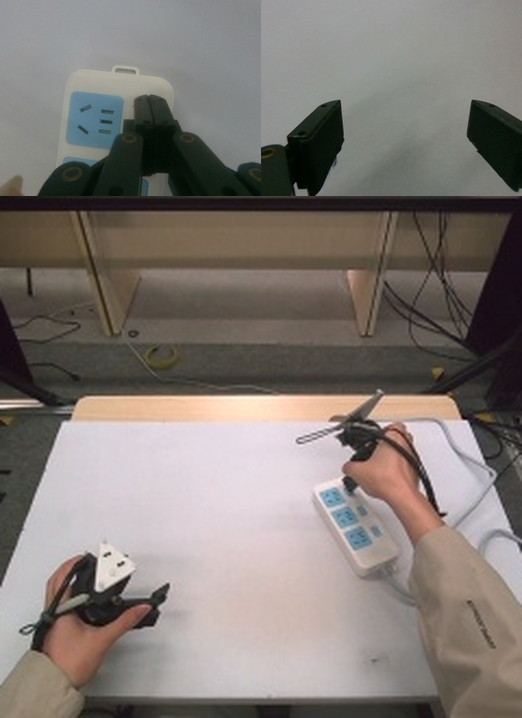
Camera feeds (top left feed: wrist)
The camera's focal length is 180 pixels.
quick check: the spot at (162, 127) or the power strip at (94, 118) closer to cam? Format: JSON
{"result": "spot at (162, 127)"}
Find out if the spot at (109, 77) is farther than 200 mm from the camera
Format: JSON
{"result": false}
Are the camera and the spot at (68, 48) separated by more than 200 mm? Format: JSON
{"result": false}
Find the depth of the spot at (63, 30). I need it in mm. Format: JSON
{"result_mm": 146}
What's the camera's distance to the spot at (113, 101), in mm? Format: JSON
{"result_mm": 114}
distance camera the spot at (56, 46)
I need it in mm. Format: JSON
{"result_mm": 146}
Straight-line distance, the power strip at (94, 118) to the spot at (63, 30), in mm? Format: JSON
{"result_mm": 82}
So is the spot at (1, 74) further from the camera than 100 mm, would you say? Format: JSON
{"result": true}
